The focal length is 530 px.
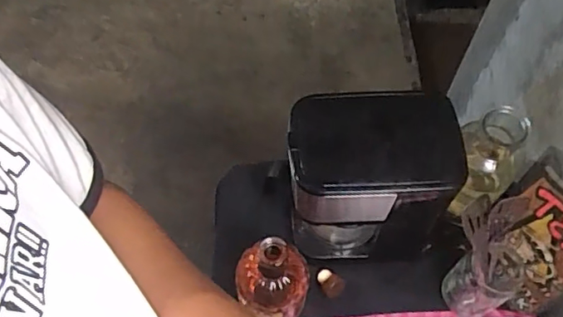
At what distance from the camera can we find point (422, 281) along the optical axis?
2.624ft

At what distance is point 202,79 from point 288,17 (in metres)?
0.41

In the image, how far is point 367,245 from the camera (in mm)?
770

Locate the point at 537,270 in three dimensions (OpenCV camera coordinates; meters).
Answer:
(0.347, 0.153, 0.720)

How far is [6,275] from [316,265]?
1.881ft

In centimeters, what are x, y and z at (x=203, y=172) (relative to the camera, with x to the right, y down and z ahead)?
(-24.4, 4.3, 165.3)

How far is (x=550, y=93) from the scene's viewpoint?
787mm

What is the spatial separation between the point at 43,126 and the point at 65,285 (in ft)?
0.39

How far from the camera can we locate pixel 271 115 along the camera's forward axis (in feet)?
5.81

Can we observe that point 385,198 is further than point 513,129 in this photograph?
No

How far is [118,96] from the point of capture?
180.8cm

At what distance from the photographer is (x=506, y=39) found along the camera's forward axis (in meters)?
0.92

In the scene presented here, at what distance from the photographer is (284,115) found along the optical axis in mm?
1782

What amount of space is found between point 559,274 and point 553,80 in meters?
0.28

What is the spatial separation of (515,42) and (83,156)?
0.77 m

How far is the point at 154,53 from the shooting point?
1.92 metres

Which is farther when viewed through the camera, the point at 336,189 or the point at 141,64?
the point at 141,64

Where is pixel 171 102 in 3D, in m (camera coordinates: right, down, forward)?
(-0.376, -0.192, 1.816)

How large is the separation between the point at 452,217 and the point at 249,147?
94.7cm

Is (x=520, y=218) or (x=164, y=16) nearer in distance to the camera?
(x=520, y=218)

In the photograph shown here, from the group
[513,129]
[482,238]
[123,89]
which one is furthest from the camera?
[123,89]

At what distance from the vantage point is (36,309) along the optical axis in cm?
26.6

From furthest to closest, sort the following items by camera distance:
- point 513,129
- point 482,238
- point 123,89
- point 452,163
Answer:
point 123,89 → point 513,129 → point 482,238 → point 452,163
